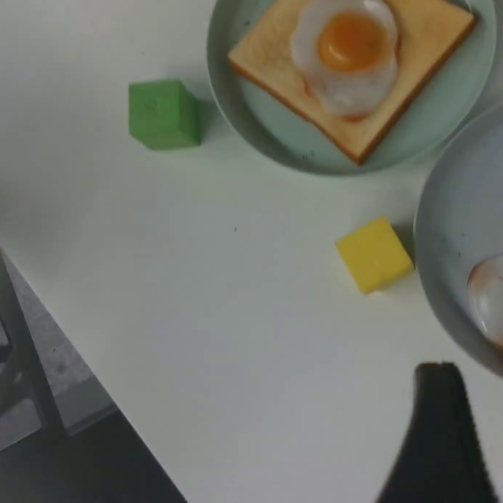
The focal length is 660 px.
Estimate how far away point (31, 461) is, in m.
0.596
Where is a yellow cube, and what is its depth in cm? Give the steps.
Position in the image: (372, 251)
Opposite edges: (359, 228), (390, 284)
Size in the image = √((390 − 359)² + (284 − 228)²) = 64 px
Physical size ≈ 3.8 cm
Depth = focal length × physical size / size in the image = 660 × 3.8 / 64 = 39.2 cm
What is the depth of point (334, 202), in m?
0.435
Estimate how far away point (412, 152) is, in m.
0.427
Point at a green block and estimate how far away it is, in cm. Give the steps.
Position in the image: (163, 103)
Opposite edges: (129, 118), (198, 112)
Size in the image = √((198 − 129)² + (118 − 112)²) = 69 px
Physical size ≈ 4.6 cm
Depth = focal length × physical size / size in the image = 660 × 4.6 / 69 = 44.0 cm
